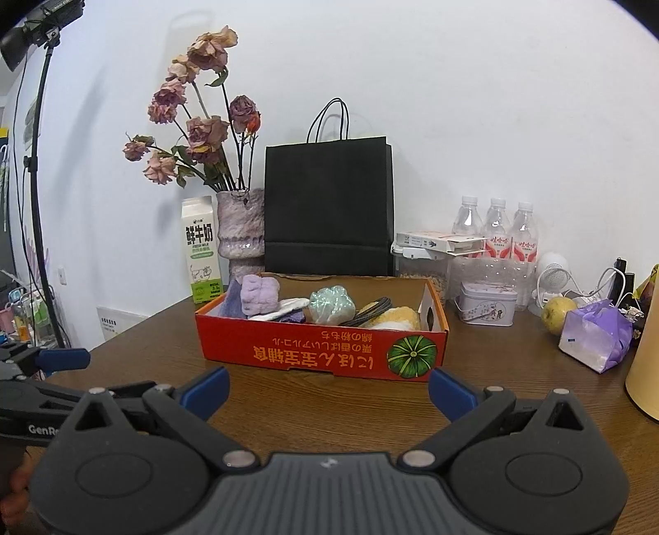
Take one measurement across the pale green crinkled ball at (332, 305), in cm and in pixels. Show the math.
Actual span ≈ 6.0 cm
Edges: (310, 314), (350, 298)
Span in the image = √((350 − 310)² + (314 − 298)²) = 43 px
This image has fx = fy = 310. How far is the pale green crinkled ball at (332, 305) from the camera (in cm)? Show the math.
Depth = focal length × actual span / span in the image = 310 × 6.0 / 43 = 43.3 cm
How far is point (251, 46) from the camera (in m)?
0.571
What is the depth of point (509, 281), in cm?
54.1
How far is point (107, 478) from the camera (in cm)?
4.0
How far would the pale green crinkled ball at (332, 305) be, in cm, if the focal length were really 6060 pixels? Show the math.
Depth = focal length × actual span / span in the image = 6060 × 6.0 / 43 = 845.6 cm
